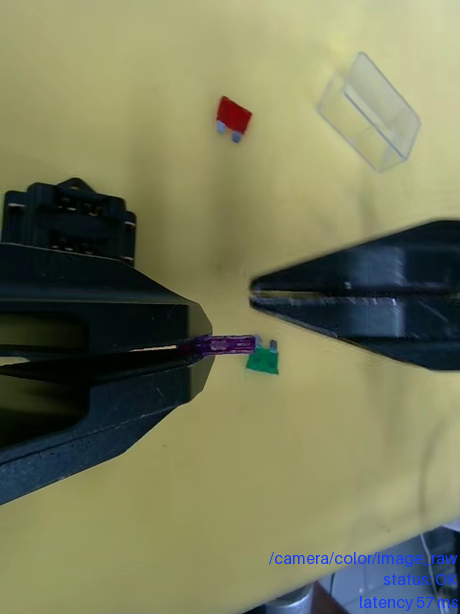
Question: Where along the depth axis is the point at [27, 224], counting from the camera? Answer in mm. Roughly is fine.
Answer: About 133 millimetres.

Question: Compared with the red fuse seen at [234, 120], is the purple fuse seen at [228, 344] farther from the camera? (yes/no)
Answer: no

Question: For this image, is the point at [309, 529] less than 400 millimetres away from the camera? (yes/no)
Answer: yes

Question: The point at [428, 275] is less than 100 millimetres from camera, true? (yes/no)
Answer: yes

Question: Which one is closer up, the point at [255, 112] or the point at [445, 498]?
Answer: The point at [255, 112] is closer to the camera.

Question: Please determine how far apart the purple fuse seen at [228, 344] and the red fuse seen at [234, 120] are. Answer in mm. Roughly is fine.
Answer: Roughly 162 millimetres in a straight line.

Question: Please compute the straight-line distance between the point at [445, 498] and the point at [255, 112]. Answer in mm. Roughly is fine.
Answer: Looks like 294 millimetres.

